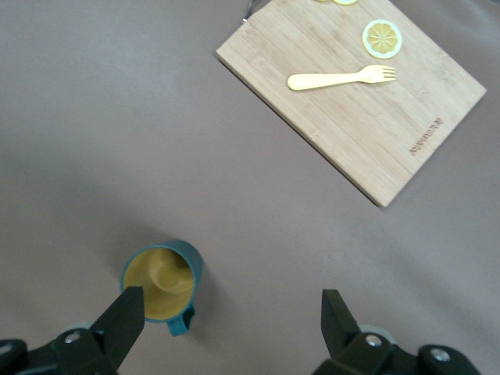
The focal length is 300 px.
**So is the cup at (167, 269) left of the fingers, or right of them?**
Left, no doubt.

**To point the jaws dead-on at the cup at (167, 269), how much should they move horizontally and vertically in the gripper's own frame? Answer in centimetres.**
It's 10.8 centimetres to the left and 6.9 centimetres down in the gripper's frame.

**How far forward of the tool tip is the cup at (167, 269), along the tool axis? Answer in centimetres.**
It's 25.0 centimetres.

